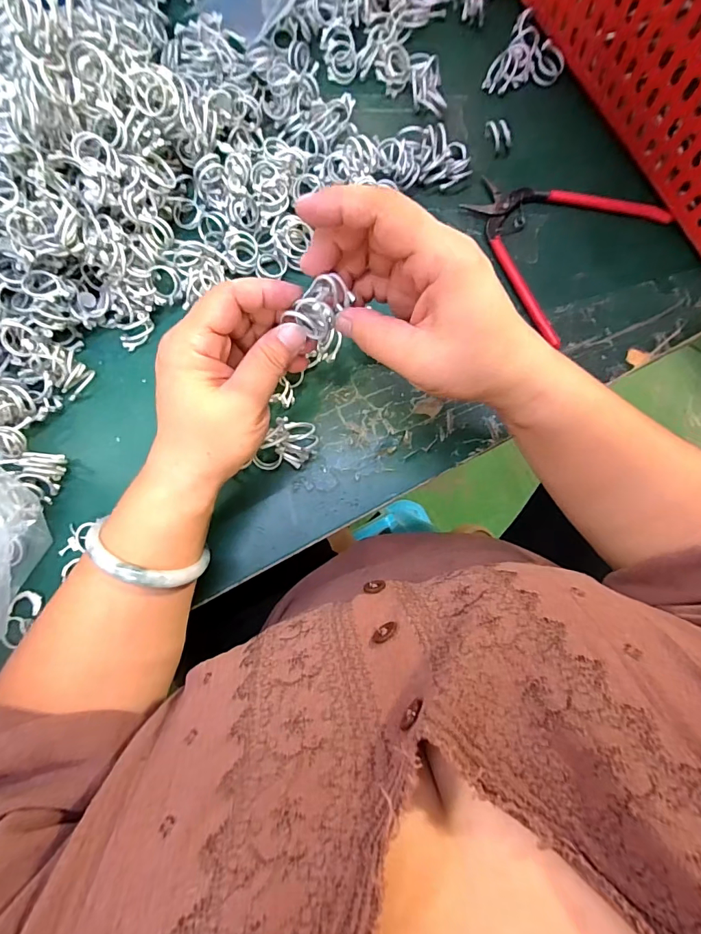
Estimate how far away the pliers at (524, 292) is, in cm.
34.6
